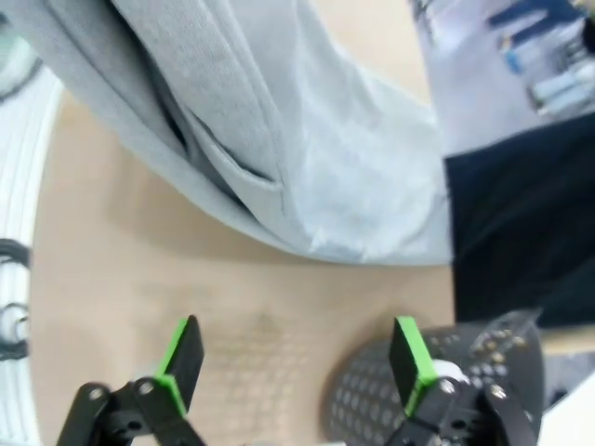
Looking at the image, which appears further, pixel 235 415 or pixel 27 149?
pixel 27 149

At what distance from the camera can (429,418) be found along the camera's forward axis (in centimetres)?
8.1

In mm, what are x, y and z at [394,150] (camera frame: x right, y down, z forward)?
(151, -127, 497)

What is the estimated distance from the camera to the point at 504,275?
43.0cm

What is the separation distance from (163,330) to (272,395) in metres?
0.15

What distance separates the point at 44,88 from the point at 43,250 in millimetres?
355

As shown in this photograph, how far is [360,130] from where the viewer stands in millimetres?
474

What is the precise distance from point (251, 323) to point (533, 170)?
1.419ft

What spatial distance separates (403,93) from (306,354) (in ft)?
1.48

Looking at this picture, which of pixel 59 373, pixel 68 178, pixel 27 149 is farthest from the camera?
pixel 27 149

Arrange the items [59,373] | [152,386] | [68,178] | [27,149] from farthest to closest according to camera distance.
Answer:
[27,149], [68,178], [59,373], [152,386]

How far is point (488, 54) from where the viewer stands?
91.94 inches

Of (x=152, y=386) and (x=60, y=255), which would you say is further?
(x=60, y=255)

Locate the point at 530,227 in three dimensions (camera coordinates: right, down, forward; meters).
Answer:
(0.321, -0.007, 0.385)

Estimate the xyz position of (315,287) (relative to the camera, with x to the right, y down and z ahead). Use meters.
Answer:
(0.023, 0.068, 0.411)

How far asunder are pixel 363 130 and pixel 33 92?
0.58 meters

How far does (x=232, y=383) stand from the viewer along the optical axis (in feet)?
1.16

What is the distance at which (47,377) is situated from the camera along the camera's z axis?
274 millimetres

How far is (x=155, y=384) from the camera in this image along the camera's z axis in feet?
0.29

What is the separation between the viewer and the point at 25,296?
1.222ft

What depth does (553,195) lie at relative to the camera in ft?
1.16

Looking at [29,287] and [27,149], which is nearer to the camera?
[29,287]

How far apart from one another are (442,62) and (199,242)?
232.3 centimetres
